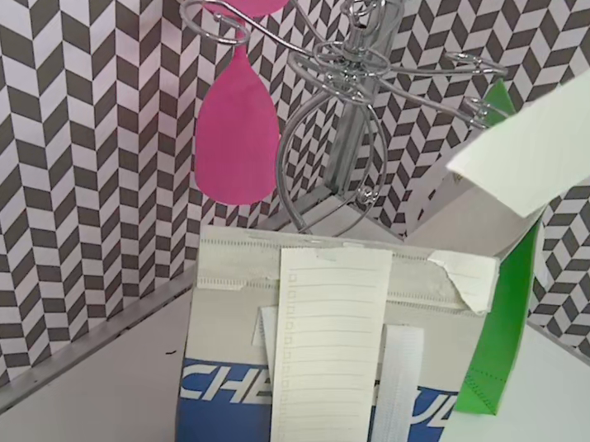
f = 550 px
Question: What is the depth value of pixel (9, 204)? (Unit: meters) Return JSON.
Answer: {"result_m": 0.445}

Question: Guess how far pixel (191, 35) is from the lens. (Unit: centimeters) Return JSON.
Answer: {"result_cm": 53.6}

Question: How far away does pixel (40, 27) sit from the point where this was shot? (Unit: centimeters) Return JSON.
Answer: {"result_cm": 40.5}

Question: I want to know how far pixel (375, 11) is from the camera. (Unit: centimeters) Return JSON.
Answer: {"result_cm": 78.9}

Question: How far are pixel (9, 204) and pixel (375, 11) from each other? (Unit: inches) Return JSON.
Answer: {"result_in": 21.1}

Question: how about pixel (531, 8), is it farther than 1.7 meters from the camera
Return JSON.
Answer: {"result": false}

